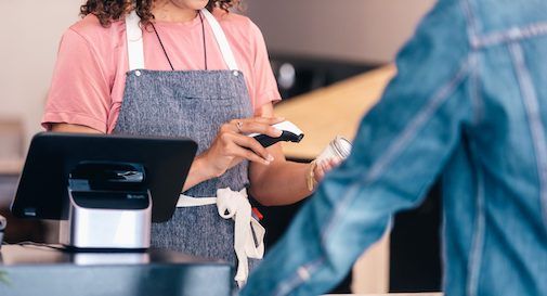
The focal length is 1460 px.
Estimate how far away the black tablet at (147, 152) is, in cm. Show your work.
Edge pixels: (21, 174), (185, 181)
Real span ≈ 27.3 cm
Span in pixels = √((185 − 21)² + (181 − 174)²) = 164 px
Depth = focal length × real span ÷ span in pixels = 1460 × 27.3 ÷ 164 = 243.0 cm
